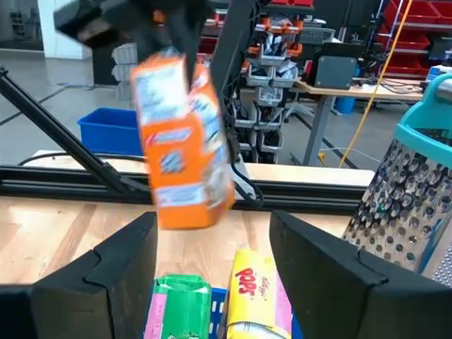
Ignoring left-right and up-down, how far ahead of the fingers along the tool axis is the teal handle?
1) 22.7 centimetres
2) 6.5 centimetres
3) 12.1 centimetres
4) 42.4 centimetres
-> 1
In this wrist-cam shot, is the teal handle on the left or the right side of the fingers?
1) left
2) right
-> 2
